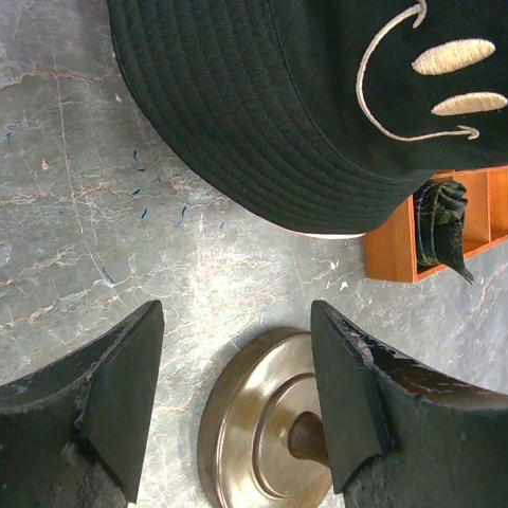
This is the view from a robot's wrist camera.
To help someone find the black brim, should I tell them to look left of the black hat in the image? yes
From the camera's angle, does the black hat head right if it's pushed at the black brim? no
